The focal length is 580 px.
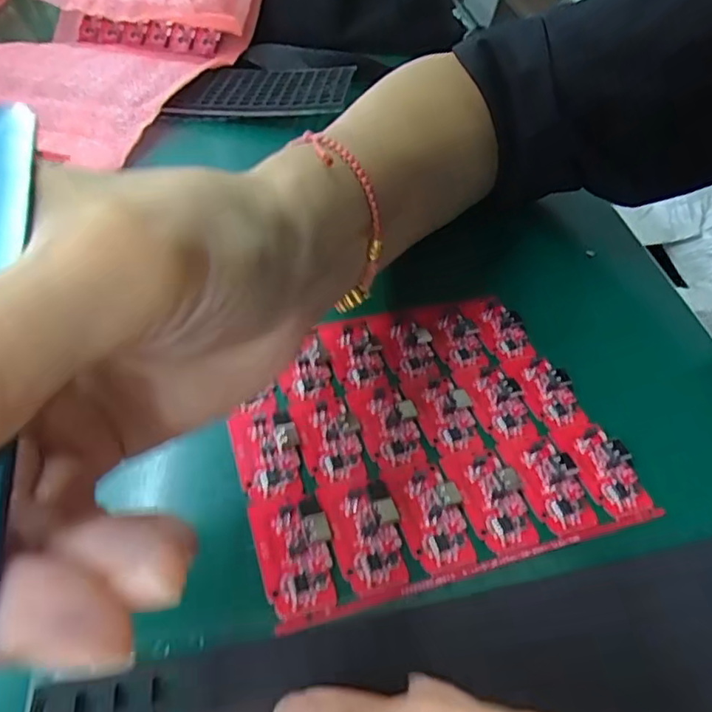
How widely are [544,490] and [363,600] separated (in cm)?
7.3

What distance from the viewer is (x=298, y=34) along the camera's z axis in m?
0.480

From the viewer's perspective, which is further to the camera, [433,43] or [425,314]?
[433,43]

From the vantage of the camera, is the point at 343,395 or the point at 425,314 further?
the point at 425,314

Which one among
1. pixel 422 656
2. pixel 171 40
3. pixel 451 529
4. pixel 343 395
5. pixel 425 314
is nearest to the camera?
pixel 422 656

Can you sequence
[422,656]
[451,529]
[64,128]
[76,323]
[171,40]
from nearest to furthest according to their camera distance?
[76,323]
[422,656]
[451,529]
[64,128]
[171,40]

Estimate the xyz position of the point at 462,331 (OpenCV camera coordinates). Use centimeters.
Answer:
(4.6, -1.1, 25.4)

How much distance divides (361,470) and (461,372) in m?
0.063

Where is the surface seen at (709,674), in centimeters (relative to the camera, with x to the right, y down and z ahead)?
(9.2, 8.3, 16.0)

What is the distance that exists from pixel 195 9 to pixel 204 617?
1.433ft

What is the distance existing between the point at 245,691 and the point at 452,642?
0.055 metres

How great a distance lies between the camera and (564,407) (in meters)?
0.228

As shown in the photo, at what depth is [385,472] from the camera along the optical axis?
0.661 ft

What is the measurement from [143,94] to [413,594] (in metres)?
0.347

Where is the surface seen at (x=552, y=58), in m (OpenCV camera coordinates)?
(0.088, -0.133, 0.255)

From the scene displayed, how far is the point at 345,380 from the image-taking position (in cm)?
22.8

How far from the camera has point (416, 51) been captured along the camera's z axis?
1.658 feet

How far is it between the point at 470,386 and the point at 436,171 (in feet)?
0.348

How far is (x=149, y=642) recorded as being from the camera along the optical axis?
158mm

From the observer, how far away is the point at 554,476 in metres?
0.205

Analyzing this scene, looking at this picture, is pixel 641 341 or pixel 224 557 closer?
pixel 224 557

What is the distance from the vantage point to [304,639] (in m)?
0.162

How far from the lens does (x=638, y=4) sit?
228 millimetres
